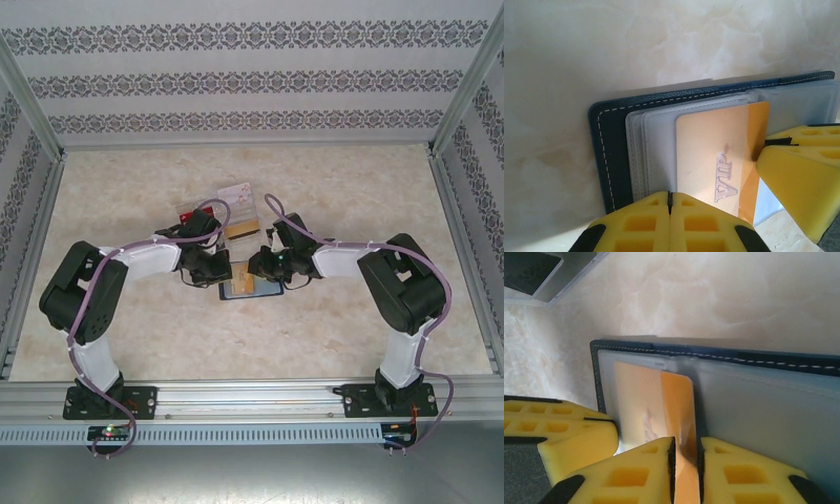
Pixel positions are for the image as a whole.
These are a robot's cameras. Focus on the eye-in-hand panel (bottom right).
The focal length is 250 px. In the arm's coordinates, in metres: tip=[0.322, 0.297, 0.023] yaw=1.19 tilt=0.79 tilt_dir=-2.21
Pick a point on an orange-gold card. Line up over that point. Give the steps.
Orange-gold card: at (676, 410)
Going straight down, the gripper lands at: (690, 447)
Gap right in the picture ≈ -0.008 m
Gap up in the picture ≈ 0.013 m
Picture right, in the arm's axes = (cos(yaw), sin(yaw)) = (cos(1.19), sin(1.19)) = (0.372, 0.928)
Picture up, in the arm's axes = (-sin(yaw), cos(yaw)) = (-0.928, 0.372)
Move = gap right · picture right + gap up · picture up = -0.008 · (0.372, 0.928) + 0.013 · (-0.928, 0.372) = (-0.015, -0.003) m
New position = tip + move = (0.322, 0.297) + (-0.015, -0.003) = (0.307, 0.294) m
Distance to move = √((-0.015)² + (-0.003)²) = 0.015 m
Lined up before the move (within 0.02 m)? 0.015 < 0.02, so yes
